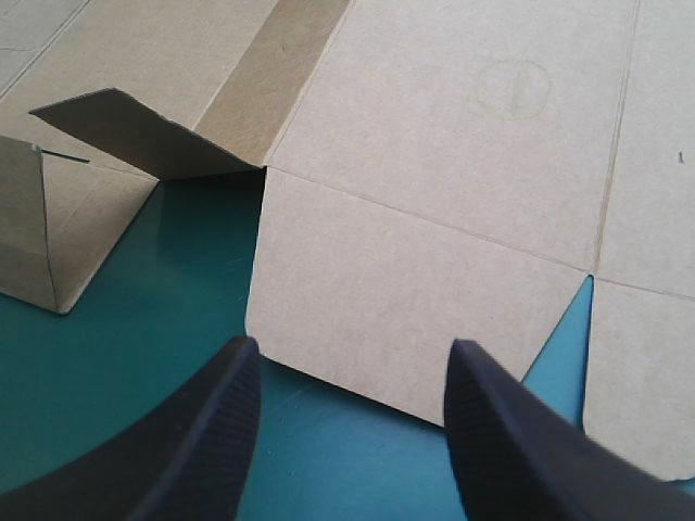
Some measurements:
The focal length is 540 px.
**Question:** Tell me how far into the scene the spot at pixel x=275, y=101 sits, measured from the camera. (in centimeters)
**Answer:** 33.6 centimetres

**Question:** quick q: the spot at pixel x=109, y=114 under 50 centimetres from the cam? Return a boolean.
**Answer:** true

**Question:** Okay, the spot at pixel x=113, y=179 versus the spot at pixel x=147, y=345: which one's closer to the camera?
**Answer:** the spot at pixel x=147, y=345

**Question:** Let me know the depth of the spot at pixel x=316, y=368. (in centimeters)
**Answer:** 24.8 centimetres

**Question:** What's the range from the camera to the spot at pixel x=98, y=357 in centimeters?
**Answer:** 28.9 centimetres

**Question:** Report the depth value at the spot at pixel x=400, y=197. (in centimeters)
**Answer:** 28.8 centimetres

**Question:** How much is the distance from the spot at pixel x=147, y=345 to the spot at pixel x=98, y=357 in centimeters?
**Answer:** 2.7 centimetres

